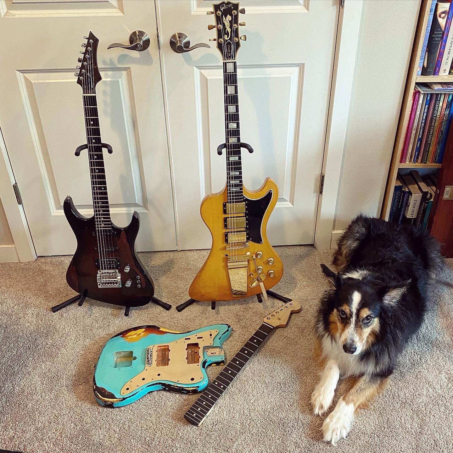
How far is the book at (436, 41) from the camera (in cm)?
175.3
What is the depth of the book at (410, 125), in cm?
193.7
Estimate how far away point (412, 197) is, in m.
2.121
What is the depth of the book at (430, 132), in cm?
194.1
